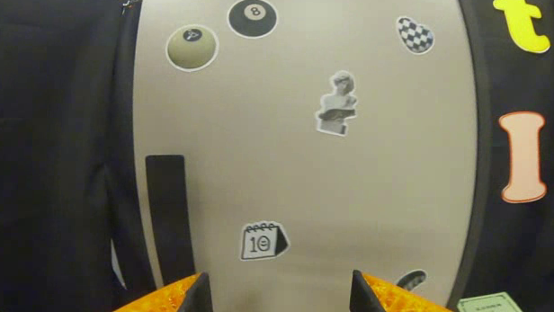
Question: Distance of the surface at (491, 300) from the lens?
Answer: Roughly 47.4 cm

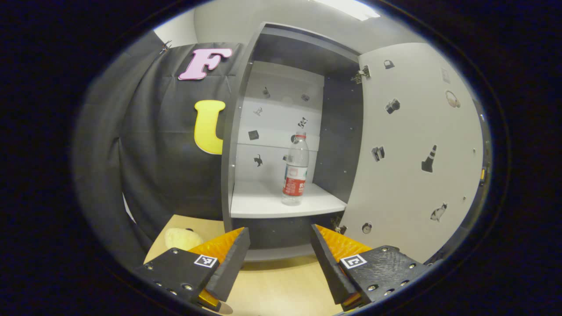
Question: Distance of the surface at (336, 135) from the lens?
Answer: Roughly 51.0 cm

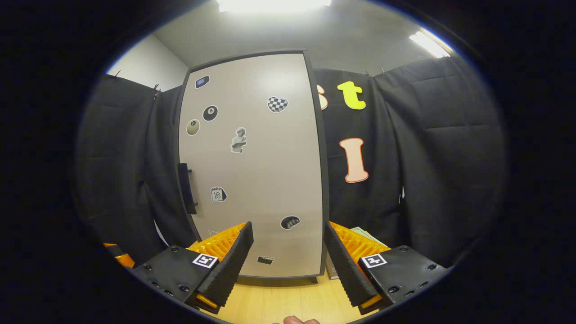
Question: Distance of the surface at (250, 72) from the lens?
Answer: Roughly 27.8 cm

